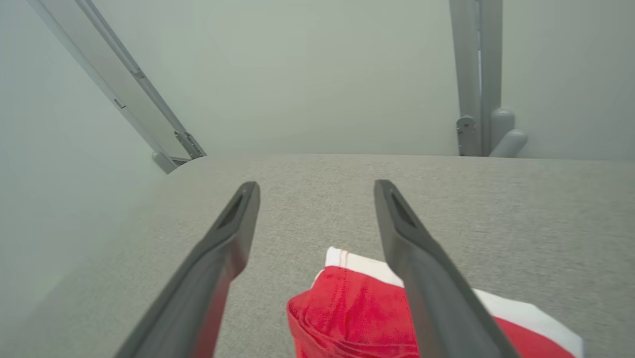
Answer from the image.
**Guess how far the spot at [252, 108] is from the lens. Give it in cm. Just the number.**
75.1

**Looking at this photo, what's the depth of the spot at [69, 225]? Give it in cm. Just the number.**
70.3

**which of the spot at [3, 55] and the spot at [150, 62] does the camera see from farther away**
spot at [150, 62]

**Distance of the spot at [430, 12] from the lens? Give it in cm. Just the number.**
43.4

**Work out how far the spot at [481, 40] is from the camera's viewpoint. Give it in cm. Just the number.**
43.5

